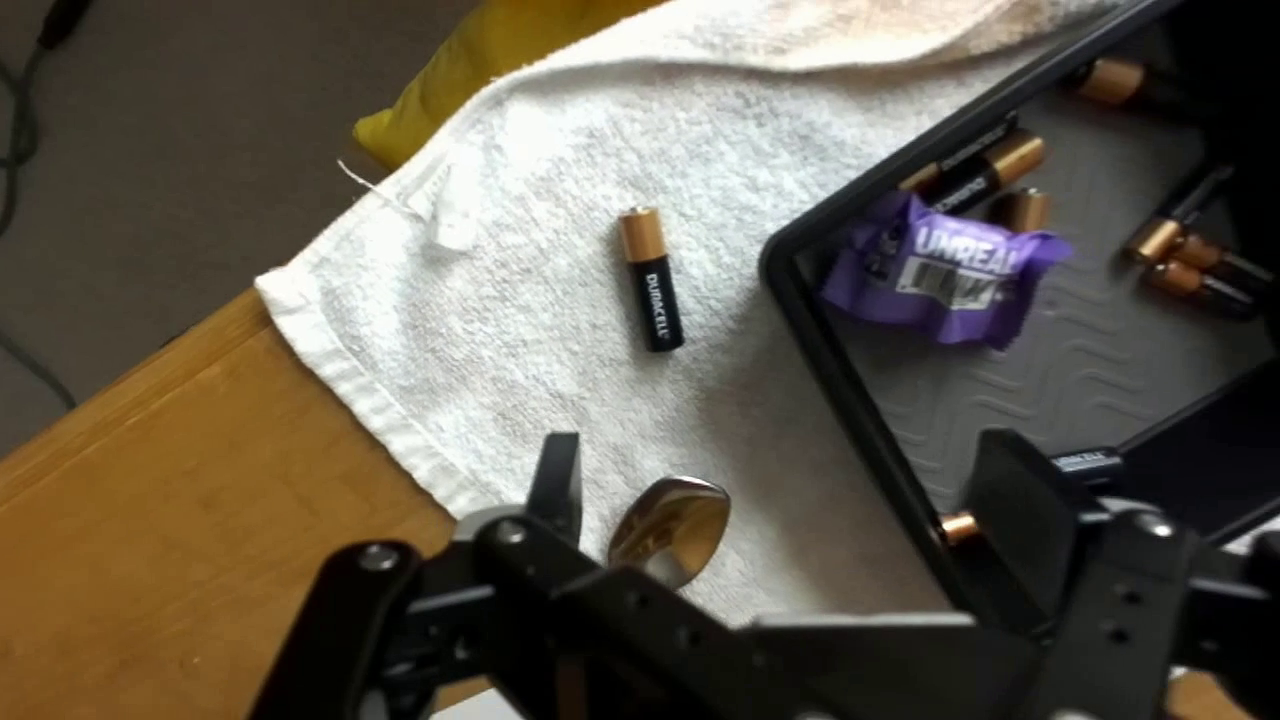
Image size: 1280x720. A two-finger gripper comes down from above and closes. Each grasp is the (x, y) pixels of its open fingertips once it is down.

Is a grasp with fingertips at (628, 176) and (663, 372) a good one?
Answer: Yes

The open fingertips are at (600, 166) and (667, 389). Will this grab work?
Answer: Yes

